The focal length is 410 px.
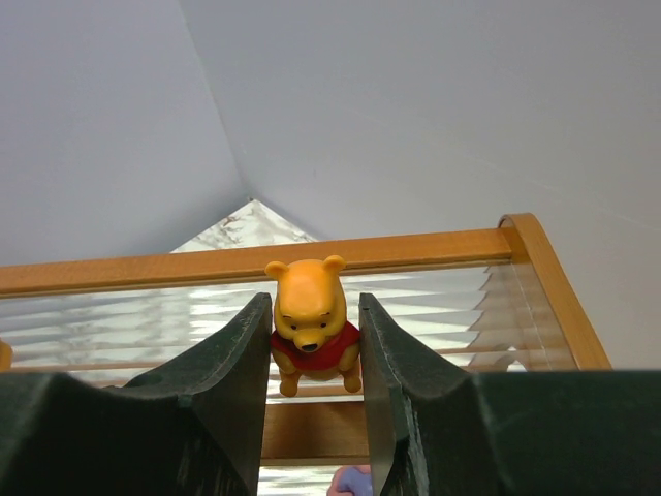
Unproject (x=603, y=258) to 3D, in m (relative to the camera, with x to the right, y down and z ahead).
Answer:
(0.204, 0.007, 0.302)

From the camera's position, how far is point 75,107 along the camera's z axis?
0.50 metres

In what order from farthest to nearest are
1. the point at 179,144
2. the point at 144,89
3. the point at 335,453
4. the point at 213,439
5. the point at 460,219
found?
the point at 179,144 > the point at 144,89 > the point at 460,219 > the point at 335,453 > the point at 213,439

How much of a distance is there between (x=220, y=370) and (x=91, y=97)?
0.56 meters

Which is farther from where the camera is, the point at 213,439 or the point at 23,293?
the point at 23,293

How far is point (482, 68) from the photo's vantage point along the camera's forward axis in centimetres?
28.8

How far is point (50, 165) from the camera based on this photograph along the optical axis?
51.3cm

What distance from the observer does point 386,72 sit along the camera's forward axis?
35.7 centimetres

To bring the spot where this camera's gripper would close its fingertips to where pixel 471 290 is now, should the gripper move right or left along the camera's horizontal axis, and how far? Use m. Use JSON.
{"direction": "right", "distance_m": 0.072}

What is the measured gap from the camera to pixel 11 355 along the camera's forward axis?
0.18 meters

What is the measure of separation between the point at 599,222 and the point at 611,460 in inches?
12.26

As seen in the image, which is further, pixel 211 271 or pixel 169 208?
pixel 169 208

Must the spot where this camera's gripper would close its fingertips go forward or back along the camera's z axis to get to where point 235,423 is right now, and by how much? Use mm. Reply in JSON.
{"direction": "back", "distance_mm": 62}

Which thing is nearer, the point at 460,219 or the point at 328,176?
the point at 460,219

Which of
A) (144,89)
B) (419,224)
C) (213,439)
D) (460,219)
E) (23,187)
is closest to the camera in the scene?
(213,439)

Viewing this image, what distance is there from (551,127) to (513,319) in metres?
0.17

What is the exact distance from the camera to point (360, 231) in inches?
21.14

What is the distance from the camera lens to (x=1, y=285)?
215 mm

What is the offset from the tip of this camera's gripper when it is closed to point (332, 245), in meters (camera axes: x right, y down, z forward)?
(0.005, -0.022, 0.055)

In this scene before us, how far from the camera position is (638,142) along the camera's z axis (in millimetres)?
242

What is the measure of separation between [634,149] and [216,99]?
55.0 cm

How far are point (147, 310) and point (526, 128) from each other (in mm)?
274

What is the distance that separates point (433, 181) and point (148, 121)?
422mm

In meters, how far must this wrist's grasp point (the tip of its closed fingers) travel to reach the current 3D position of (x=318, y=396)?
0.03

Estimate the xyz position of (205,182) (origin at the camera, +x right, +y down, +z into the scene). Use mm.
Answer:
(-217, -114, 685)

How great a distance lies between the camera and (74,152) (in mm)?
526

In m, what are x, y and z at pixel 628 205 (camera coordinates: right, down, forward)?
(0.196, -0.030, 0.266)
